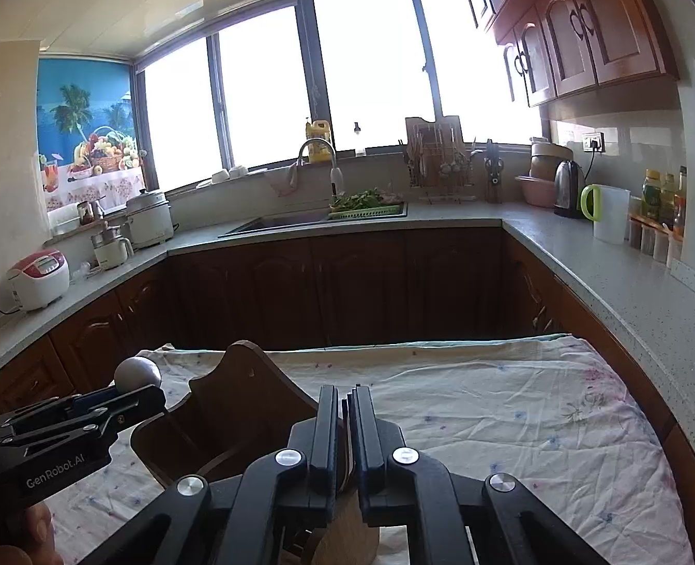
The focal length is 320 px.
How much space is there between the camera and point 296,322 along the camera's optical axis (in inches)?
52.16

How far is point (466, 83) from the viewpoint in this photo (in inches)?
57.08

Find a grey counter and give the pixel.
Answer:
[643, 309]

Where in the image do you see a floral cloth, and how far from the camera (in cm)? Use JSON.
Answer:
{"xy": [513, 423], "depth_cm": 28.5}

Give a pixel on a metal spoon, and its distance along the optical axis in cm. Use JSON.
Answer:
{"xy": [138, 372], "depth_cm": 17.6}

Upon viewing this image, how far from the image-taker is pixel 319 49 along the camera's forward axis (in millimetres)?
1518

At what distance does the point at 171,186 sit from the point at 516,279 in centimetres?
222.1

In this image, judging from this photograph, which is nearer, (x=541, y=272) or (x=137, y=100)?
(x=541, y=272)

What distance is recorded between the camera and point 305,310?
1.294m

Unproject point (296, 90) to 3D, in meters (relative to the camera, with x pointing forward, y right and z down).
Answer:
(1.652, -0.297, -1.164)

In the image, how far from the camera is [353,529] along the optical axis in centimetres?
12.4

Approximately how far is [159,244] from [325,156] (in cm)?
100.7

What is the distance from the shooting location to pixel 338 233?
45.08 inches

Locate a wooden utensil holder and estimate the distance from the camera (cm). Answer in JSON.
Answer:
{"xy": [239, 407], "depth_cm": 17.2}

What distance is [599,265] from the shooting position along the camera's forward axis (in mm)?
532

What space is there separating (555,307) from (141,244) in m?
1.862

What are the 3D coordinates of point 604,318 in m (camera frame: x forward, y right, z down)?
(0.382, 0.408, 0.046)

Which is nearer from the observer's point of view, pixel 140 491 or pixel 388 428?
pixel 388 428

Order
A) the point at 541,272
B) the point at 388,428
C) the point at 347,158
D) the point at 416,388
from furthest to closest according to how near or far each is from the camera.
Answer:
the point at 347,158 → the point at 541,272 → the point at 416,388 → the point at 388,428

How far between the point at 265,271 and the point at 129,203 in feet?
3.345

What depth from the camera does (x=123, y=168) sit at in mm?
1686

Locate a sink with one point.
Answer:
[281, 224]
